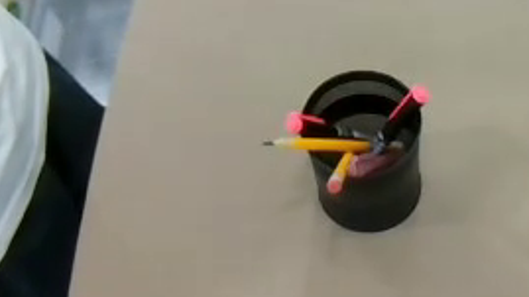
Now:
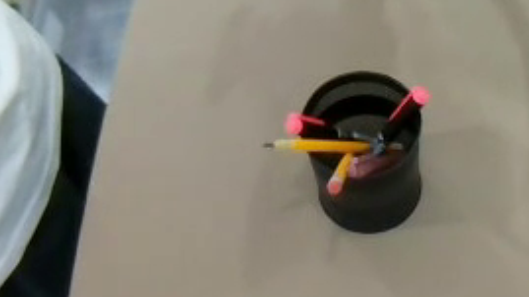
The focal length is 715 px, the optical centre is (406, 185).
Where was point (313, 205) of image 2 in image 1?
[313, 204]
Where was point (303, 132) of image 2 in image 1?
[303, 131]
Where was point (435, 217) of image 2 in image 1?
[436, 216]
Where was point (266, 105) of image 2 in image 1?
[266, 104]
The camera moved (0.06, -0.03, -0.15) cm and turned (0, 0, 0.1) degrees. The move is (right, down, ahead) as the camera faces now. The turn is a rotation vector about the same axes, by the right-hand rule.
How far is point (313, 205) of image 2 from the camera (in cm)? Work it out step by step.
In image 1: (313, 204)
Lens distortion: small
Without the rotation = (313, 204) rotated by (0, 0, -0.1) degrees = (313, 204)
Parallax in y = 204 - 205 = -1 px, too small to triangulate
Estimated depth ~ 56.5 cm
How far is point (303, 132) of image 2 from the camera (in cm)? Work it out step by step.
In image 1: (303, 131)
Lens distortion: small
Without the rotation = (303, 131) rotated by (0, 0, -0.1) degrees = (303, 131)
Parallax in y = 131 - 132 = -1 px, too small to triangulate
Estimated depth ~ 47.5 cm
